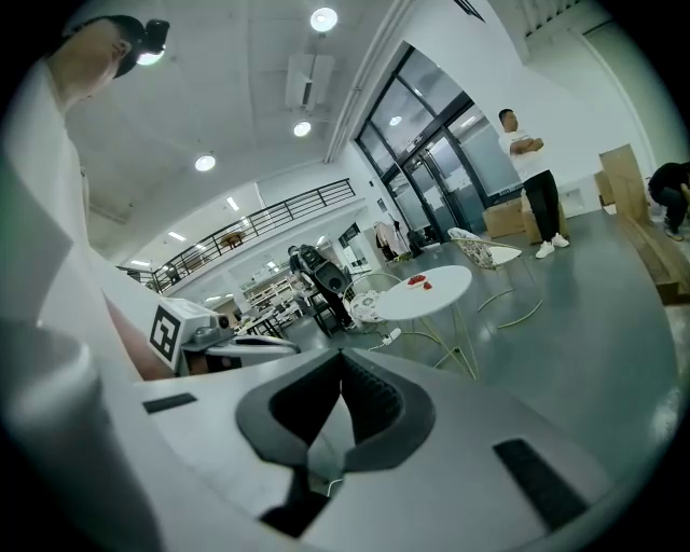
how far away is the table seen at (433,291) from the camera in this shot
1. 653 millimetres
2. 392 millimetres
1
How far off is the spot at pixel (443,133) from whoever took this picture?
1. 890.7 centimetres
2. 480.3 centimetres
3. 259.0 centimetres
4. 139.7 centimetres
3
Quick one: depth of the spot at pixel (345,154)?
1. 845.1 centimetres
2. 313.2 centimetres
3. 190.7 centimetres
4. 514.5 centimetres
4
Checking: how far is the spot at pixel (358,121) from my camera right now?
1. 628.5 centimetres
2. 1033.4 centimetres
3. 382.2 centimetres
3
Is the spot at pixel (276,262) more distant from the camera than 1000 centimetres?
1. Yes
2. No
2
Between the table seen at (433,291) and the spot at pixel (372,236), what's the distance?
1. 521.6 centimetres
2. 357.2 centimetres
1
